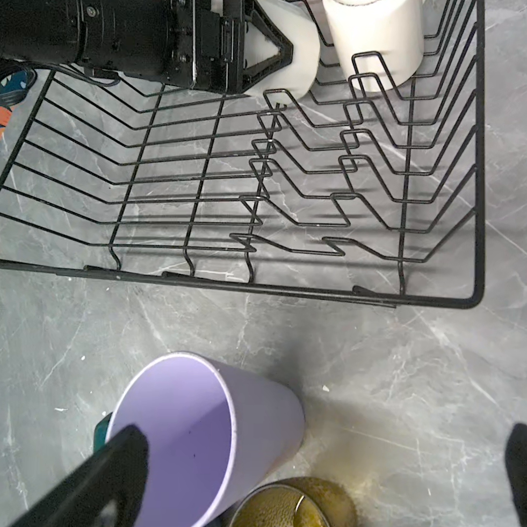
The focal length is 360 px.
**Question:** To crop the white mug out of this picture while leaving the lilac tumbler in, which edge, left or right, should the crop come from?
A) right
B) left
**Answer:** A

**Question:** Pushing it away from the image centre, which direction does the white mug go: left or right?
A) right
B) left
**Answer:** A

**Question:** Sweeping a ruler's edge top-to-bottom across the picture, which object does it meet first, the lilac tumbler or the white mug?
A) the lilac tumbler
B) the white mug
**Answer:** B

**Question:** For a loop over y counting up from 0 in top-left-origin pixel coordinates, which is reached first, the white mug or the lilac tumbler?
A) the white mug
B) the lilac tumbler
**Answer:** A

